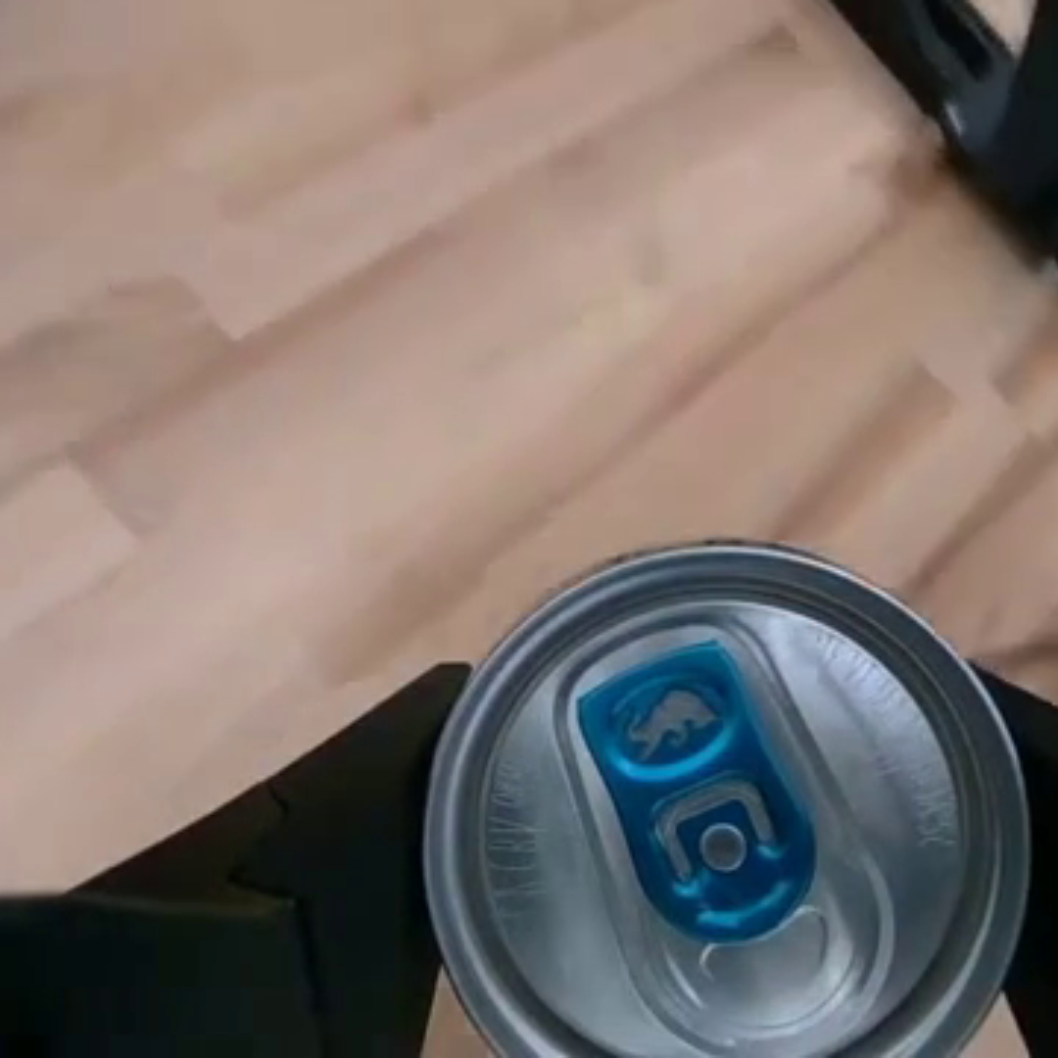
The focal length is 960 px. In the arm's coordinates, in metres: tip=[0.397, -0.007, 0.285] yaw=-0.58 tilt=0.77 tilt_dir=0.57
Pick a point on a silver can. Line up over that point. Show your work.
Silver can: pixel (730, 803)
Going straight down, the gripper lands at: (712, 695)
Error right in the picture ≈ -0.011 m
Error up in the picture ≈ -0.013 m
Picture right, in the arm's axes = (cos(yaw), sin(yaw)) = (cos(-0.58), sin(-0.58)) = (0.836, -0.548)
Picture up, in the arm's axes = (-sin(yaw), cos(yaw)) = (0.548, 0.836)
Move = error right * picture right + error up * picture up = -0.011 * (0.836, -0.548) + (-0.013) * (0.548, 0.836) = (-0.016, -0.005) m
New position = tip + move = (0.397, -0.007) + (-0.016, -0.005) = (0.381, -0.012) m
Length of the move = sqrt((-0.016)^2 + (-0.005)^2) = 0.017 m
Lined up before moving (within 0.02 m)? 0.017 < 0.02, so yes
